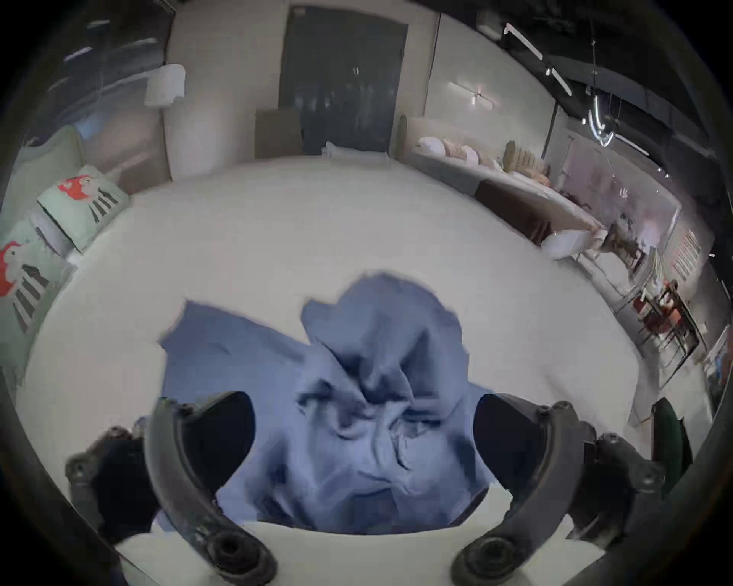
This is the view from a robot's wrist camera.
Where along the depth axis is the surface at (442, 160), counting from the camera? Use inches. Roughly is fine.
~76 inches
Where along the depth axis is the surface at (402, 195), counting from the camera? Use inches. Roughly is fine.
~24 inches
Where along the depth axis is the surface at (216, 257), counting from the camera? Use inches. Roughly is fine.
~12 inches
